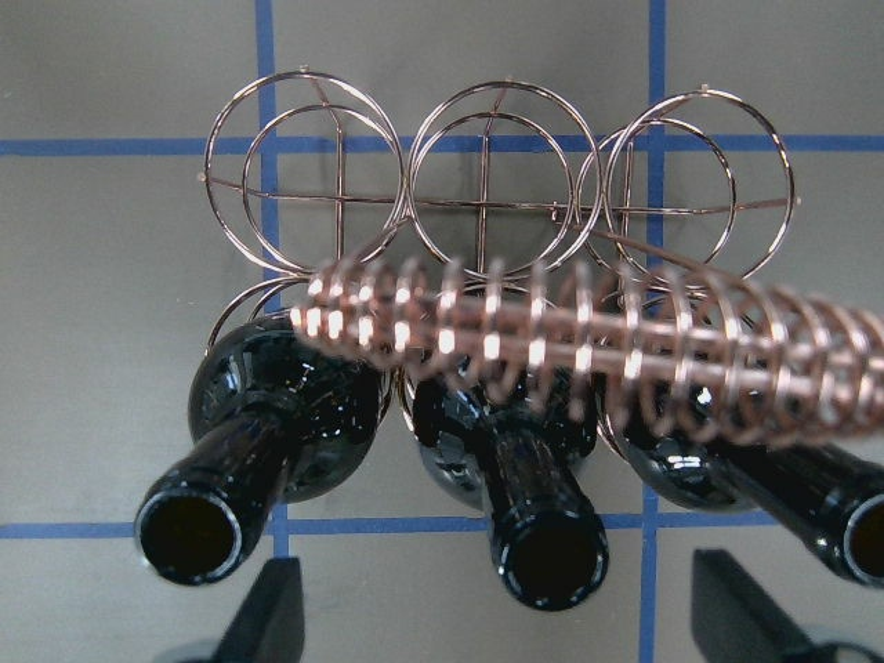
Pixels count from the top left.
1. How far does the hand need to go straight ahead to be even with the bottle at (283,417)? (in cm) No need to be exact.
4
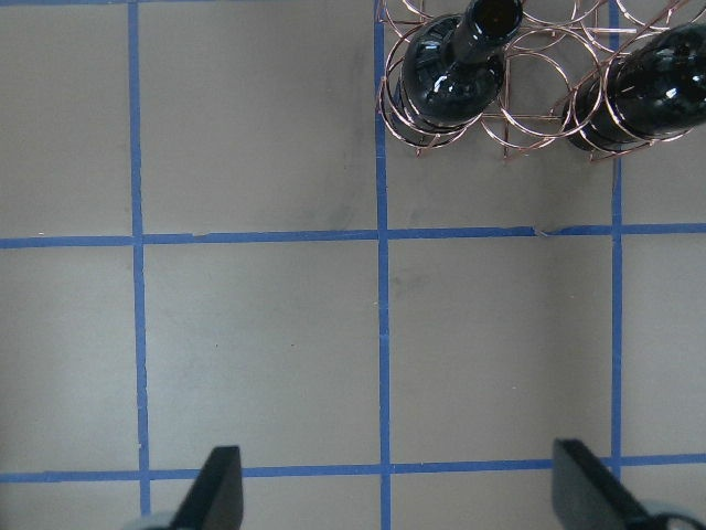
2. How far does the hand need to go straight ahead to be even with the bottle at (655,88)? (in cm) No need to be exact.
21
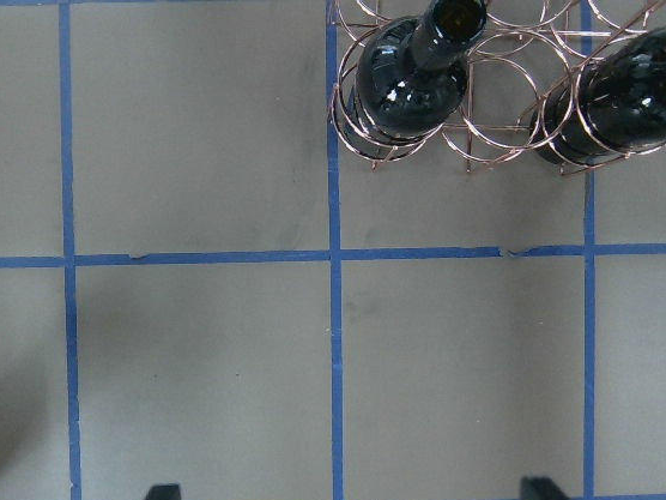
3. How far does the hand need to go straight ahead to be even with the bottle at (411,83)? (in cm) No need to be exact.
18
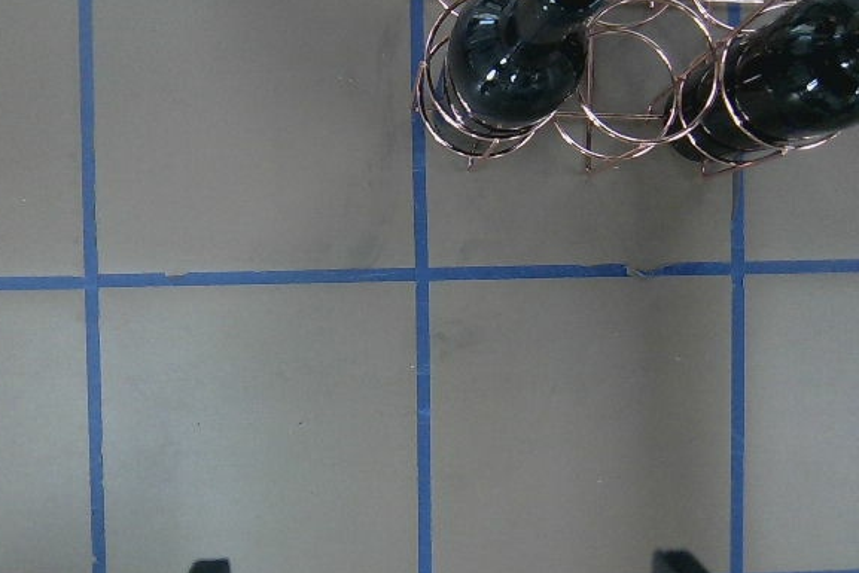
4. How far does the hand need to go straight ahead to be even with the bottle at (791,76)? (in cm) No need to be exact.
21
